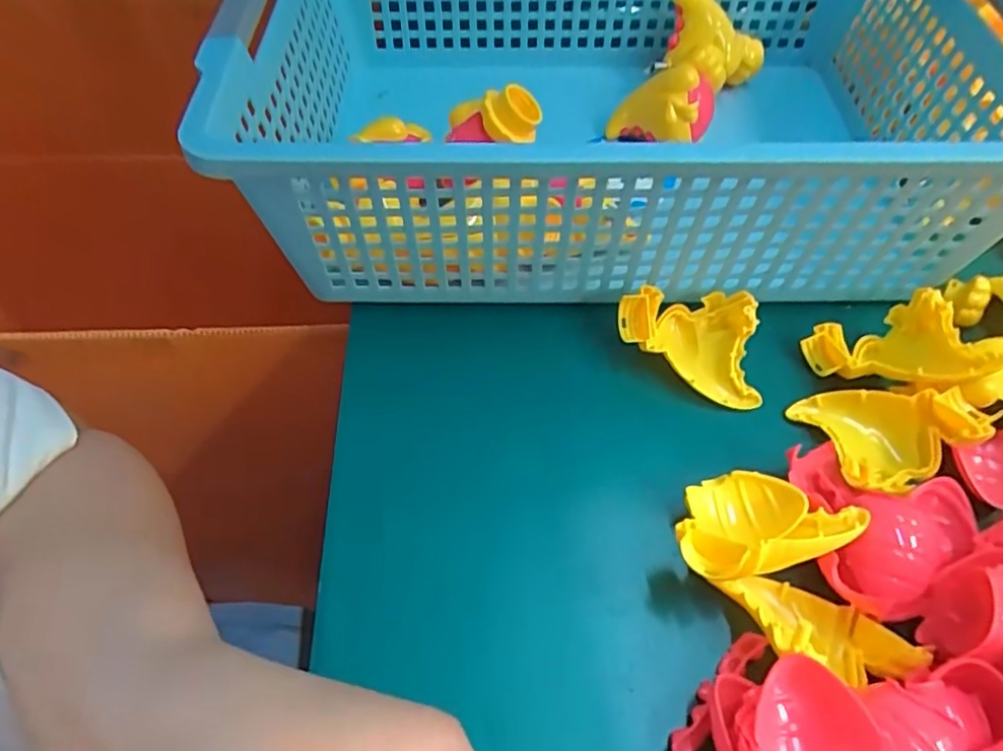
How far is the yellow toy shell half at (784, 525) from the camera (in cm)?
26.7
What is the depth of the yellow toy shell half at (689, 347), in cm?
32.8
